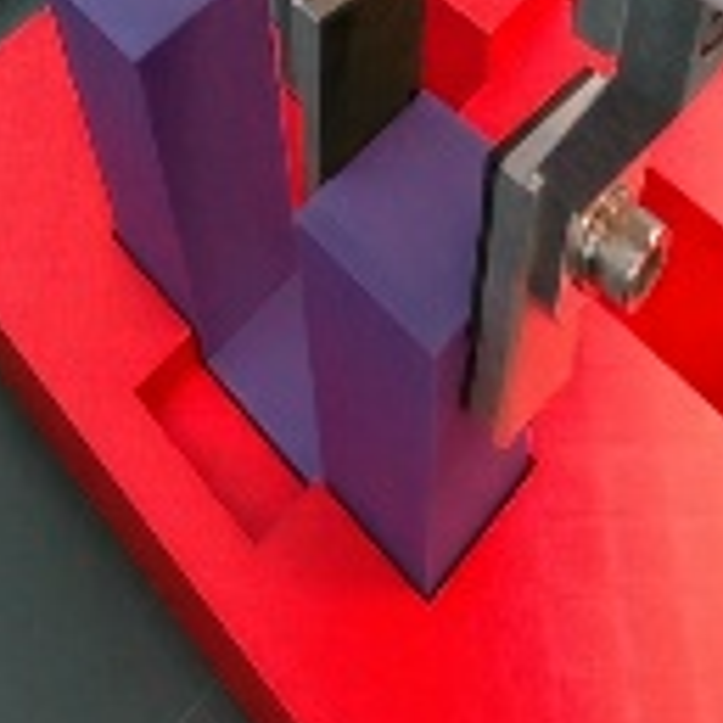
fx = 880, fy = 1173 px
[INFO] camera range to the spot at pixel (x=154, y=484): 7.2 inches.
[INFO] est. distance the spot at pixel (x=602, y=641) to the spot at pixel (x=114, y=344): 4.5 inches.
[INFO] the spot at pixel (x=305, y=636)/the spot at pixel (x=114, y=344) closer to camera: The spot at pixel (x=305, y=636).
[INFO] the spot at pixel (x=602, y=641) depth: 6.5 inches.
[INFO] the spot at pixel (x=417, y=647) range from camera: 6.5 inches.
[INFO] nearer item, the spot at pixel (x=204, y=501) vs the spot at pixel (x=361, y=176): The spot at pixel (x=361, y=176).
[INFO] 3D distance between the spot at pixel (x=417, y=647) and the spot at pixel (x=204, y=501): 1.9 inches.
